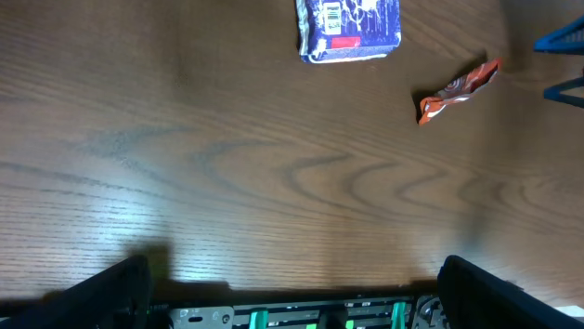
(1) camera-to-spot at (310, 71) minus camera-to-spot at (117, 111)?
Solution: 7.7 centimeters.
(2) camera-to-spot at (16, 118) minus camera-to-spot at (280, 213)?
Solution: -11.9 centimeters.
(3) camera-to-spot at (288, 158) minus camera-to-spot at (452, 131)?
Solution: -10.9 centimeters.
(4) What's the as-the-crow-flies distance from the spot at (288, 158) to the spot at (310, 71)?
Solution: 11.6 centimeters.
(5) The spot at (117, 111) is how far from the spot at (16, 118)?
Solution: 8.4 centimeters.
